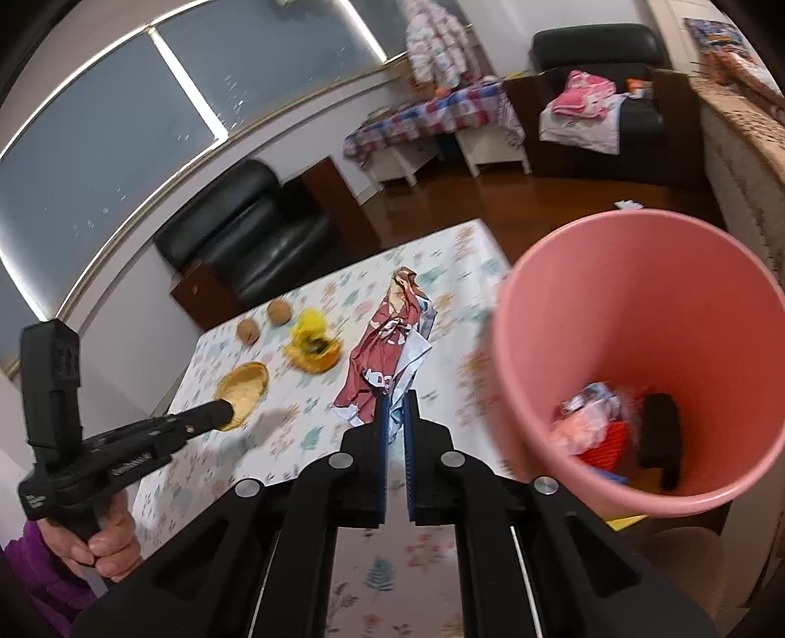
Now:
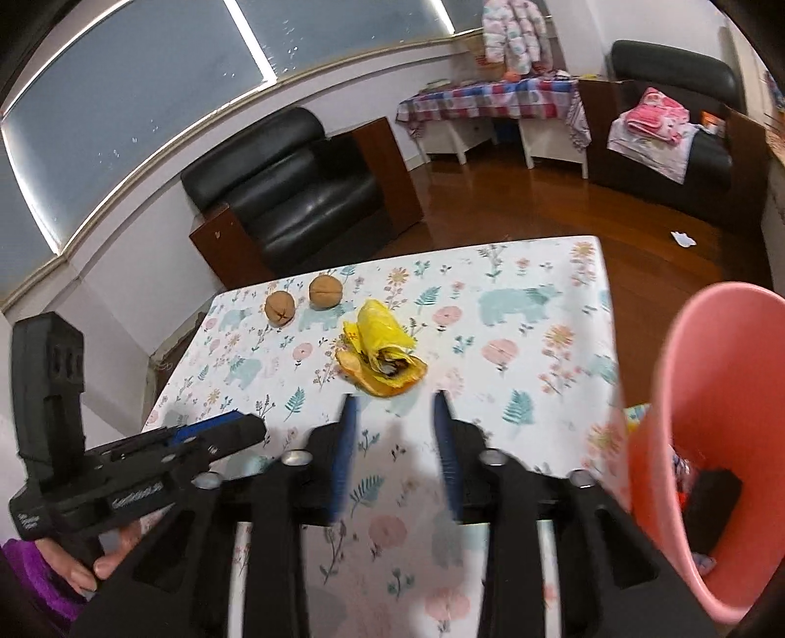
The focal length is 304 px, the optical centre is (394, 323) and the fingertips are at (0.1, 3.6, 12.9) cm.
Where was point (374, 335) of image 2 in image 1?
[300, 326]
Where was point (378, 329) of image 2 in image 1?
[303, 322]
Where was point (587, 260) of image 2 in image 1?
[468, 239]
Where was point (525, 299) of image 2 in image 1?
[419, 282]
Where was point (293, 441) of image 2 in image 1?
[262, 421]
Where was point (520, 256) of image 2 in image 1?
[417, 251]
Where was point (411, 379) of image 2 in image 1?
[329, 351]
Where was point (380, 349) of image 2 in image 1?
[302, 334]
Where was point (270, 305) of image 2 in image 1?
[240, 332]
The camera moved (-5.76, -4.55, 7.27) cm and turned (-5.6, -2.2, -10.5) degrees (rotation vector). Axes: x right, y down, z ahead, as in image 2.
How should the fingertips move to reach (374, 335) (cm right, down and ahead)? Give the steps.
In image 1: (300, 326)
Lens distortion: too large to triangulate
Estimated depth ≈ 19.7 cm
Right of the camera = (x − centre x) × depth ÷ focal length = (374 − 394) × 19.7 ÷ 304 = -1.3 cm
Down from the camera = (y − centre y) × depth ÷ focal length = (335 − 323) × 19.7 ÷ 304 = 0.8 cm
From the fingertips = (right, down, depth) − fingertips = (-1.3, 0.8, 19.7) − (0.1, 3.6, 12.9) = (-1.4, -2.8, 6.8) cm
Would closing now pinch that exact spot? no
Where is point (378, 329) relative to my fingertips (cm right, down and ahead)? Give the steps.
In image 1: (303, 322)
Lens distortion: small
Without the rotation = (303, 322) rotated by (5.6, 2.2, 10.5) degrees = (319, 277)
Parallax in x = 319 − 378 = -59 px
Pixels from centre = 319 − 394 = -75 px
Depth = (focal length × move right − pixels from centre × move ahead) ÷ parallax = (304 × (-5.76) − (-75) × 7.27) ÷ (-59) = (-1751.04 − (-545.25)) ÷ (-59) = -1205.79 ÷ (-59) = 20.4 cm
Right of the camera = (x − centre x) × depth ÷ focal length = (378 − 394) × 20.4 ÷ 304 = -1.1 cm
Down from the camera = (y − centre y) × depth ÷ focal length = (329 − 323) × 20.4 ÷ 304 = 0.4 cm
From the fingertips = (right, down, depth) − fingertips = (-1.1, 0.4, 20.4) − (0.1, 3.6, 12.9) = (-1.2, -3.2, 7.5) cm
Would closing now pinch that exact spot? no
